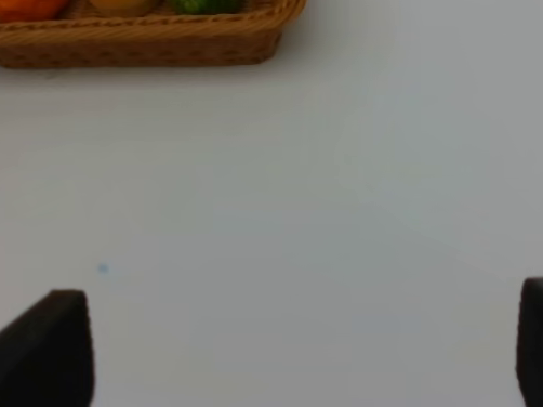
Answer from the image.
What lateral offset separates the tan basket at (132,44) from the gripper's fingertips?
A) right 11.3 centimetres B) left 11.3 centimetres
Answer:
B
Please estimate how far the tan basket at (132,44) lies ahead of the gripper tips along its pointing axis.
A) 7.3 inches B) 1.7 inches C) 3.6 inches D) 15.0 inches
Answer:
D
